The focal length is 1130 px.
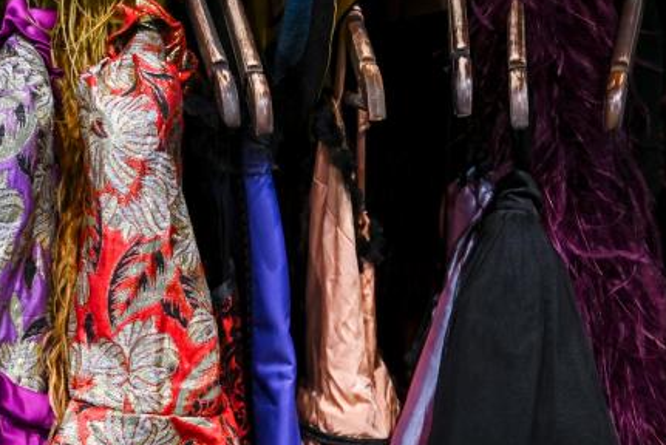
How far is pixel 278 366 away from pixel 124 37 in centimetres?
32

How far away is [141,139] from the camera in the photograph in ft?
2.98

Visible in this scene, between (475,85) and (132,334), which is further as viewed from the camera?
(475,85)

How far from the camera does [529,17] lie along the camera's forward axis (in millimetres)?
1075

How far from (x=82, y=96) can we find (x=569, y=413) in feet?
1.60

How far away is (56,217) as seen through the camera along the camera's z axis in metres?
0.99

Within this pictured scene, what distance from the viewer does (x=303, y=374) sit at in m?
1.08

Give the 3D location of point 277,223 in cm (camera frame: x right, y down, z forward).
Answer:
(-5, 0, 101)

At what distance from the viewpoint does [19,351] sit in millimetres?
935

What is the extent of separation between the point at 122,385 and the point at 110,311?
0.20ft

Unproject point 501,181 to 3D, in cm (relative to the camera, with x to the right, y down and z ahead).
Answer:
(15, -4, 104)

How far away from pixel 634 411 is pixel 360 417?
0.83 feet

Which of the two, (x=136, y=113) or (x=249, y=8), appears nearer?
(x=136, y=113)

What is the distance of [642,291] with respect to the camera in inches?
42.6

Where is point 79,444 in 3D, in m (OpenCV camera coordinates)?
(-0.21, 0.18, 0.90)

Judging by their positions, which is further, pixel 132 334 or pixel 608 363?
pixel 608 363

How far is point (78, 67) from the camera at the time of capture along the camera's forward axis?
3.22 feet

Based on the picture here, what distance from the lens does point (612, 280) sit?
108cm

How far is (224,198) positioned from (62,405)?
23 centimetres

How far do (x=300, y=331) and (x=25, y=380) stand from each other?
0.93 feet

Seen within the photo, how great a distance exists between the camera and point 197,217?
1.04 m
